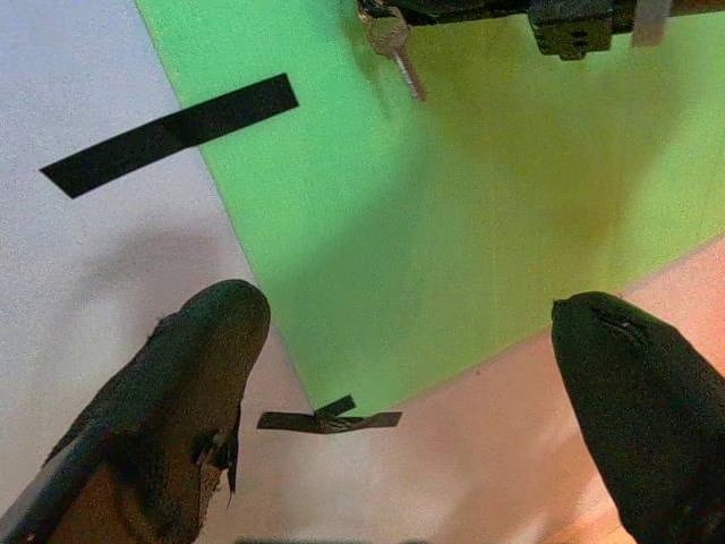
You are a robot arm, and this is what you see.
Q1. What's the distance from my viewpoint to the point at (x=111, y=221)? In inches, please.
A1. 8.4 in

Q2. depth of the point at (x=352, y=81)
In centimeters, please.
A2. 22.5 cm

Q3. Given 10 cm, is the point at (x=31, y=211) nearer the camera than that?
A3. no

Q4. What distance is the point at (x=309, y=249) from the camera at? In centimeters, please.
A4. 26.3 cm

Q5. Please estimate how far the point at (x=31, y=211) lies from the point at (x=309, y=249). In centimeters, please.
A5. 13.0 cm

